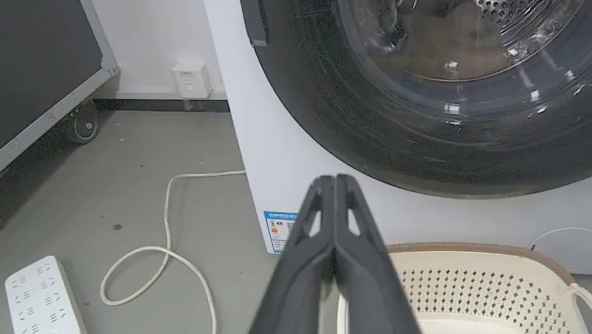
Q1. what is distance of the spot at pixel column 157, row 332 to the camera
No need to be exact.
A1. About 67 cm from the camera.

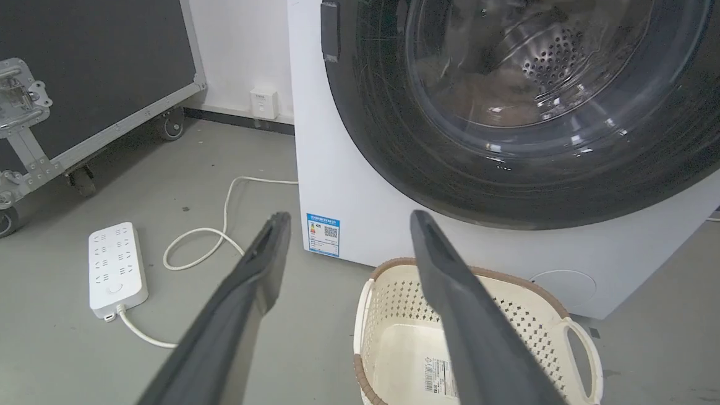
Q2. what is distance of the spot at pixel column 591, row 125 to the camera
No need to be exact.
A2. About 40 cm from the camera.

